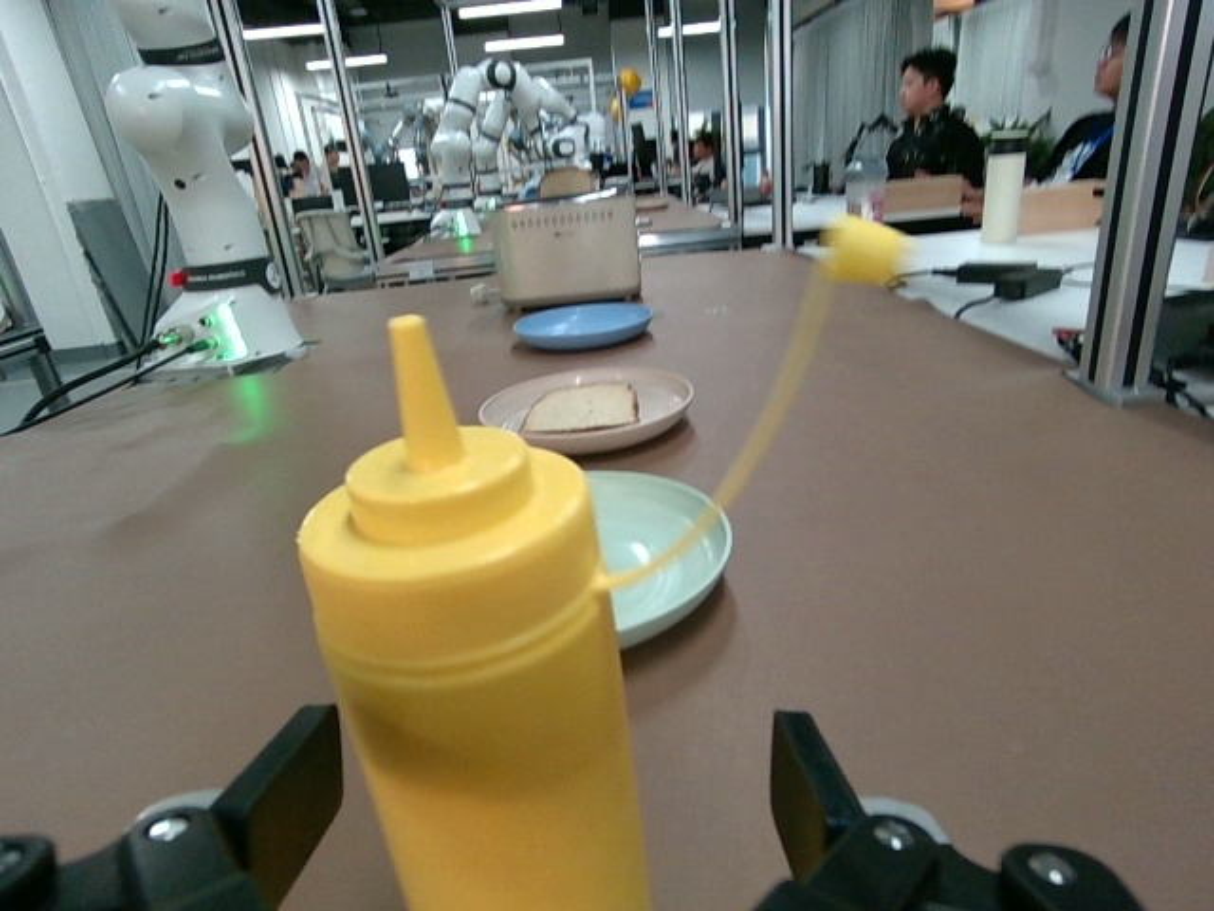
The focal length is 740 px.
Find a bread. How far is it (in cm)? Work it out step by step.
Location: (596, 407)
Opposite edges: (526, 416), (637, 400)
Span in pixels = √((637 - 526)² + (416 - 400)²) = 112 px
Physical span ≈ 10.4 cm
Depth = focal length × physical span / span in pixels = 740 × 10.4 / 112 = 68.7 cm
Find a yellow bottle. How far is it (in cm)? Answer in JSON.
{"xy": [452, 568], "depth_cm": 12.9}
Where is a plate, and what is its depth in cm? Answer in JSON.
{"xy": [642, 511], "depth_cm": 48.4}
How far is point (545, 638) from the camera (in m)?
0.138
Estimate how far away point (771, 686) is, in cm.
33.3
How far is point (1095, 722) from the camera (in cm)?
29.5
